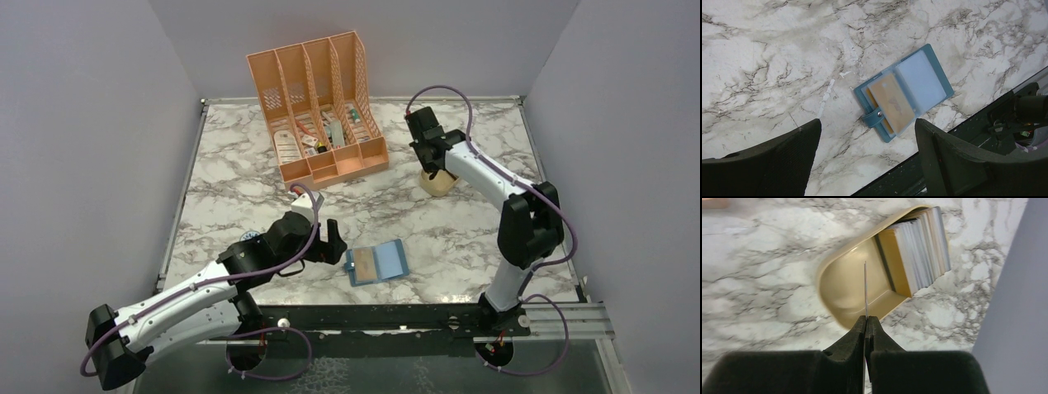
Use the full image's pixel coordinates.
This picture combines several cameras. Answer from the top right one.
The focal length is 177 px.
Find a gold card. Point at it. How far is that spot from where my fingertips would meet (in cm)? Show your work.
Where the fingertips would meet: at (868, 122), depth: about 14.9 cm
Gold card: at (891, 102), depth: about 28.2 cm
Ahead = object depth - fingertip depth = 28.2 - 14.9 = 13.3 cm
Right of the fingertips: about 3.1 cm
Down from the fingertips: about -1.5 cm
Distance = sqrt(ahead^2 + right^2 + down^2) = sqrt(13.3^2 + 3.1^2 + (-1.5)^2) = 13.7 cm
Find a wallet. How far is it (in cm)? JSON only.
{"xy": [924, 76], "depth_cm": 30.4}
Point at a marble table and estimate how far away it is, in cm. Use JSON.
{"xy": [763, 61], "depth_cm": 23.3}
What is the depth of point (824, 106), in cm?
26.0
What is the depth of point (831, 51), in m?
0.267
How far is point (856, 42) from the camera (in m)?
0.282
